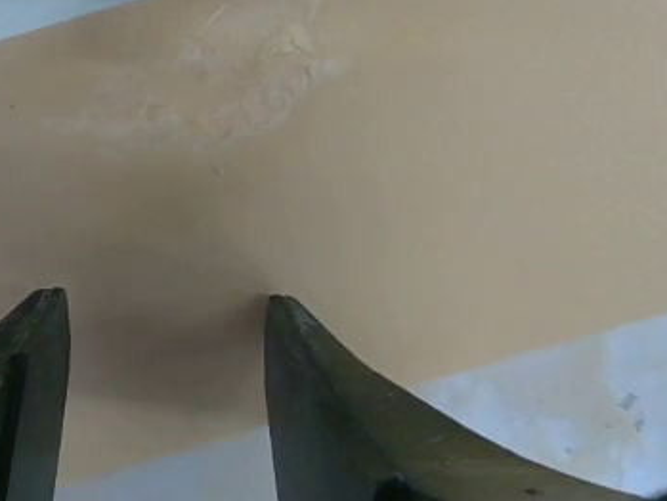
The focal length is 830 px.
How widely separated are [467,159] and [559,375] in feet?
0.139

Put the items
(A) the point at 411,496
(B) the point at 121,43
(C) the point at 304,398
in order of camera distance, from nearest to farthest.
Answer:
1. (A) the point at 411,496
2. (C) the point at 304,398
3. (B) the point at 121,43

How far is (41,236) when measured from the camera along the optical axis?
150 millimetres

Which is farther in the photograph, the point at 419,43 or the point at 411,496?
the point at 419,43

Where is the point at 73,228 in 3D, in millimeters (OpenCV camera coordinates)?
(-49, -4, 150)

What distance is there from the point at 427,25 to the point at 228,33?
3.3 cm

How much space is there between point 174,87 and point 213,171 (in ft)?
0.054

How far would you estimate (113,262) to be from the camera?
0.496ft

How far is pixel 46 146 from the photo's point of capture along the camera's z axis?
0.477 feet

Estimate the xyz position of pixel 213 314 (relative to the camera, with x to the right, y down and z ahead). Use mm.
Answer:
(-23, 12, 154)

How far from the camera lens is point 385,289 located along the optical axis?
0.505 feet

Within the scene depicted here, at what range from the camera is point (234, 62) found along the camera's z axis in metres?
0.142

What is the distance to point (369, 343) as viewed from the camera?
0.156m

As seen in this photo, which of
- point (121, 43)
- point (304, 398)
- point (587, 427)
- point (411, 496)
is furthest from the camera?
point (587, 427)

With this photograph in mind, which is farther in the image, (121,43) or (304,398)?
(121,43)

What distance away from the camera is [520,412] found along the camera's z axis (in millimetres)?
160

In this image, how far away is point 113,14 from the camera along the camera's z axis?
0.140 m

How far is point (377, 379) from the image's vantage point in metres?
0.107

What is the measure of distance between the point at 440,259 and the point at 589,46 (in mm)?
42

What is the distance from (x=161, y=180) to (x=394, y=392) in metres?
0.066

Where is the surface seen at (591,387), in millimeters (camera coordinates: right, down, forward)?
(44, 24, 159)

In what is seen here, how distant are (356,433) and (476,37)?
80mm

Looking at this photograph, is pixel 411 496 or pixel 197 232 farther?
pixel 197 232
